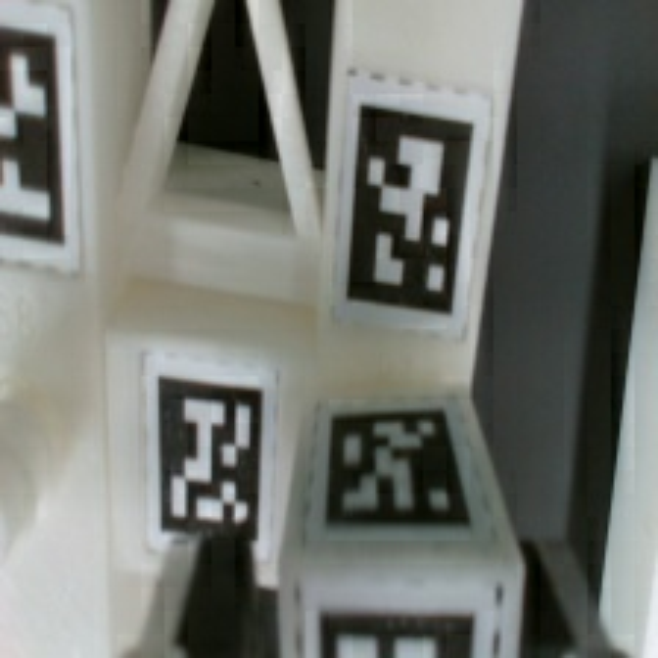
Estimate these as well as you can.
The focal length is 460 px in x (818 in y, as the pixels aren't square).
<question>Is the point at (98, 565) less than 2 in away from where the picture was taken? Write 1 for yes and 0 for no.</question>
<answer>0</answer>
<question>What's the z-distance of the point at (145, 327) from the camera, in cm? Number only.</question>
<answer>9.6</answer>
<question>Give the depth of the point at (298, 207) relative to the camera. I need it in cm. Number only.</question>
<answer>9.8</answer>
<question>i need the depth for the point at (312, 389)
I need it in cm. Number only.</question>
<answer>8.6</answer>
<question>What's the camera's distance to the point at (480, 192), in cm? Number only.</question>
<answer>8.8</answer>
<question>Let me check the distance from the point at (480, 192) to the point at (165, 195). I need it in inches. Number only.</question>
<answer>2.6</answer>
